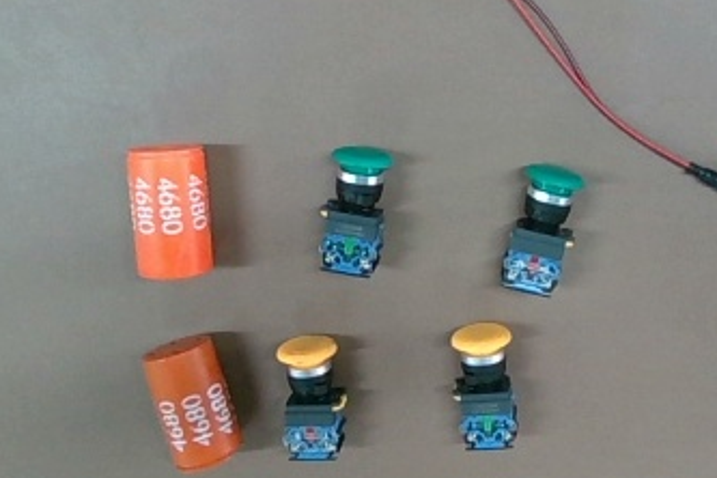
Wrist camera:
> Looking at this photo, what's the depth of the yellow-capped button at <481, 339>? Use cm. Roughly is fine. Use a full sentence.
From the viewpoint of this photo, the yellow-capped button at <481, 339> is 53 centimetres away.
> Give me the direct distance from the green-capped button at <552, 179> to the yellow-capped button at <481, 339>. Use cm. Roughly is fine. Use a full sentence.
The vector from the green-capped button at <552, 179> to the yellow-capped button at <481, 339> has a length of 11 centimetres.
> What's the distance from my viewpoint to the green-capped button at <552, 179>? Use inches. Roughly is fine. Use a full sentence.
The camera is separated from the green-capped button at <552, 179> by 20 inches.
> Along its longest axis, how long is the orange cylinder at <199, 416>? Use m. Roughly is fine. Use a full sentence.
In real life, the orange cylinder at <199, 416> is about 0.09 metres long.
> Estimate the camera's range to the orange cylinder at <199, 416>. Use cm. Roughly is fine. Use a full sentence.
The distance from the camera to the orange cylinder at <199, 416> is 54 centimetres.
